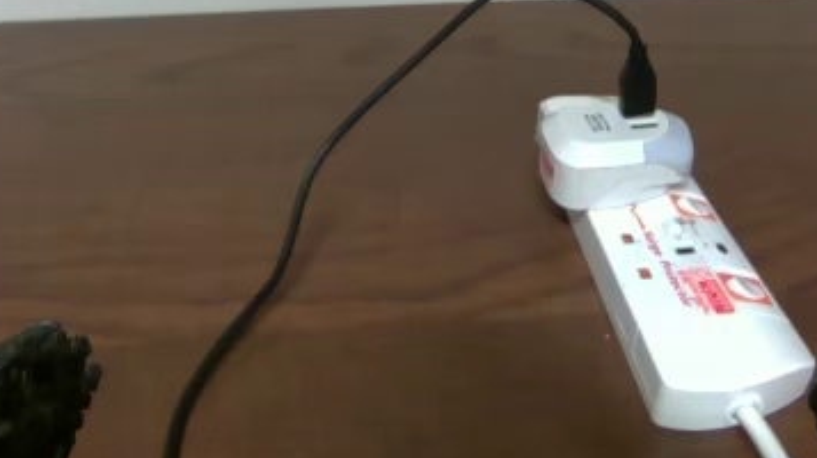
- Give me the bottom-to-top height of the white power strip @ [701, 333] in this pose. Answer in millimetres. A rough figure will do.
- About 28 millimeters.
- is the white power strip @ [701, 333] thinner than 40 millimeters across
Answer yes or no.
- No.
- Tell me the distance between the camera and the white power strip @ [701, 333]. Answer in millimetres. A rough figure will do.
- About 286 millimeters.
